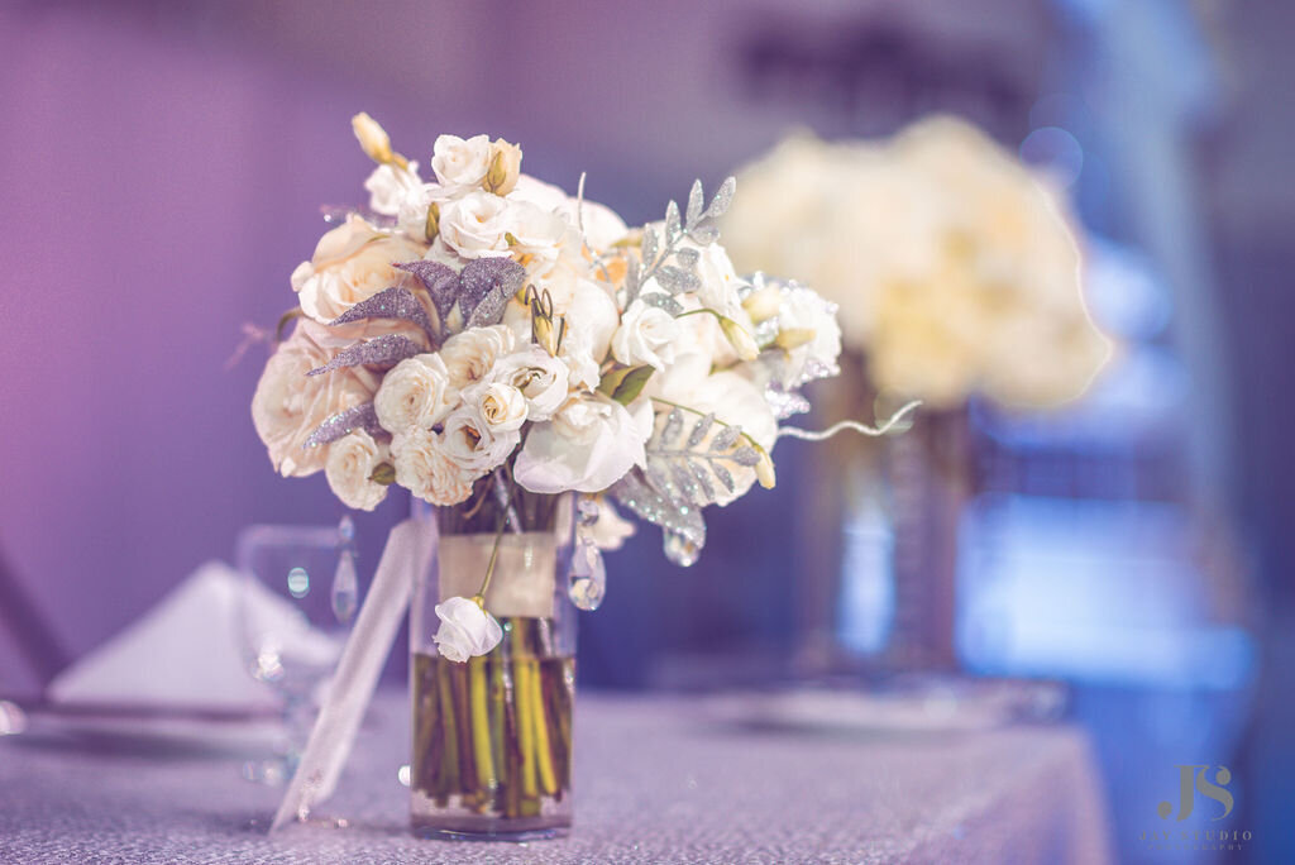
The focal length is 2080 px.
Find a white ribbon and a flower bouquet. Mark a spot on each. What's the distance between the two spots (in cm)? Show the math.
White ribbon: pixel (358, 669), depth ≈ 122.3 cm
Flower bouquet: pixel (527, 430), depth ≈ 112.0 cm
Offset in the image plane ≈ 17.6 cm
Depth offset = 122.3 - 112.0 = 10.3 cm
Total distance = √(offset in the image plane² + depth offset²) = √(17.6² + 10.3²) = 20.4 cm
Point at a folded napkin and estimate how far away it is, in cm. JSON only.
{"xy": [192, 649], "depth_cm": 159.0}
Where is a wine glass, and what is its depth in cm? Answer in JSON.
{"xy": [295, 624], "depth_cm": 137.4}
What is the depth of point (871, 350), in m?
2.114
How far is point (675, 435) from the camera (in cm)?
114.7
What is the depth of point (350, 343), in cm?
112.5
